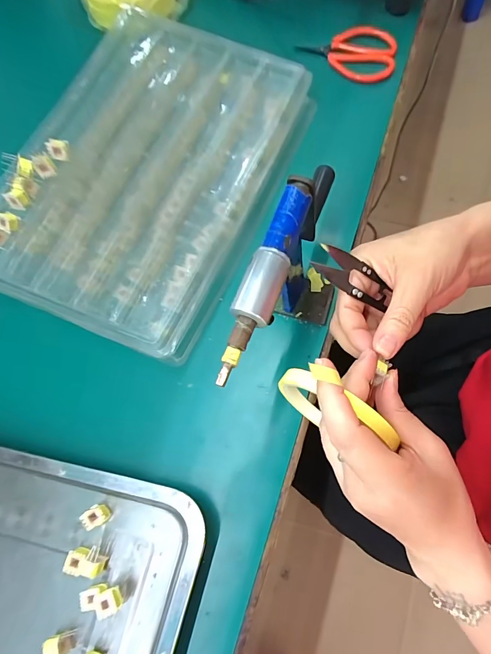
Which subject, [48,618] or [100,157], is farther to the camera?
[100,157]

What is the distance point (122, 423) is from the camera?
351mm

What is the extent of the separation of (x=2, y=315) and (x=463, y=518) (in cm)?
39.7

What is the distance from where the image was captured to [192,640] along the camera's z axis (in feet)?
0.86

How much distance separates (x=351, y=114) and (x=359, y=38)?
0.08 meters

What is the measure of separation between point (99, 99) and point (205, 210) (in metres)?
0.17

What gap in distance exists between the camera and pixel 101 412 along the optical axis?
0.36m

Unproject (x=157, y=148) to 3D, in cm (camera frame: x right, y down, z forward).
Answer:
(-7.5, -16.6, 39.1)

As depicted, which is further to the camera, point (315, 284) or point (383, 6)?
point (383, 6)

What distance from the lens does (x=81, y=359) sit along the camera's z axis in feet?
1.21

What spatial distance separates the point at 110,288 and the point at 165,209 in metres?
0.10

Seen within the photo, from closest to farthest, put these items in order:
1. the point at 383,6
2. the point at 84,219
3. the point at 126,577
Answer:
the point at 126,577, the point at 84,219, the point at 383,6

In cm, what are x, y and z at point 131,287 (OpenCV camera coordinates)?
(-9.6, -3.0, 35.9)

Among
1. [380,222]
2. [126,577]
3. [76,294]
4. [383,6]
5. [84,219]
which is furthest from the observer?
[380,222]

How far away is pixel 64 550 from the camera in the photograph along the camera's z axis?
29.8cm

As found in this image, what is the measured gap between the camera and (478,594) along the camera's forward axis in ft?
0.58

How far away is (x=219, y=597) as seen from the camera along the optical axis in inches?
10.71

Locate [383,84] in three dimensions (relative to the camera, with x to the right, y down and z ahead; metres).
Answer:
(0.165, -0.272, 0.420)

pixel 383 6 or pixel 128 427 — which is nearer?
pixel 128 427

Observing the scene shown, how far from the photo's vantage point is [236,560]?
0.28 meters

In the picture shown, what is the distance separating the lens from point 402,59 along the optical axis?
16.61 inches

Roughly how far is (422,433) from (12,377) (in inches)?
13.68

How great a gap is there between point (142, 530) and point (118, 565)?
30 millimetres
